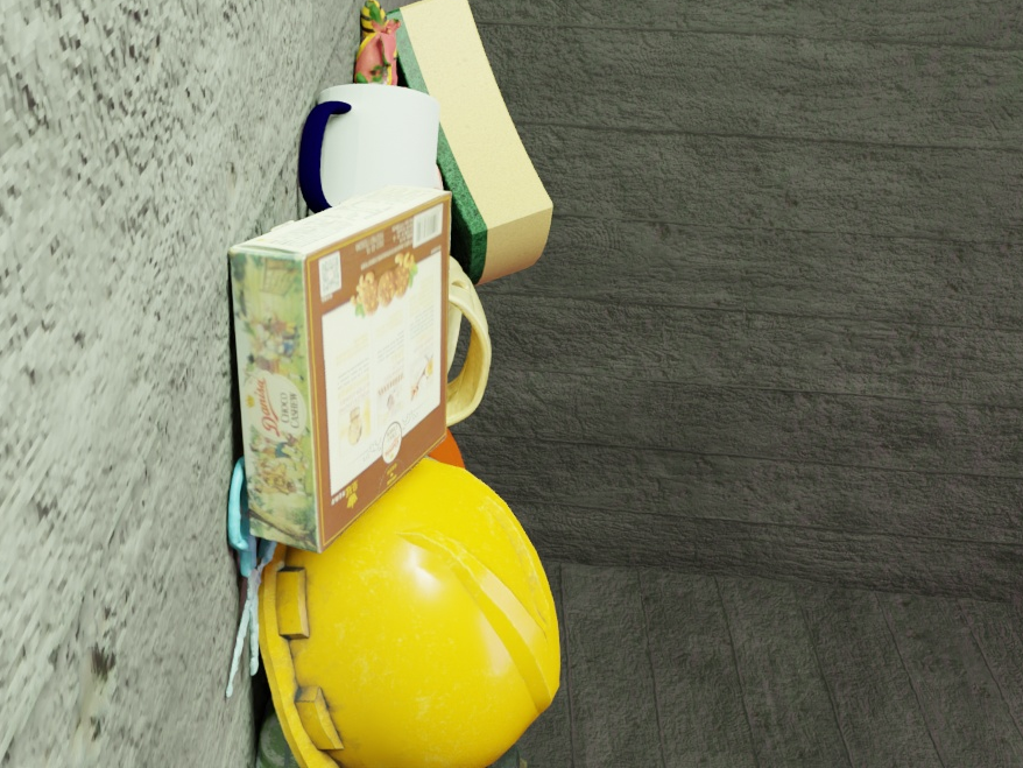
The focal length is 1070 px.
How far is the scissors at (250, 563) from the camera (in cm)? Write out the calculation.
Edges: (235, 462), (234, 689)
Actual size across the view ≈ 11.8 cm
Apparent size = sqrt((235 - 234)^2 + (689 - 462)^2) = 227 px
Depth = focal length * actual size / apparent size = 1070 * 11.8 / 227 = 55.6 cm
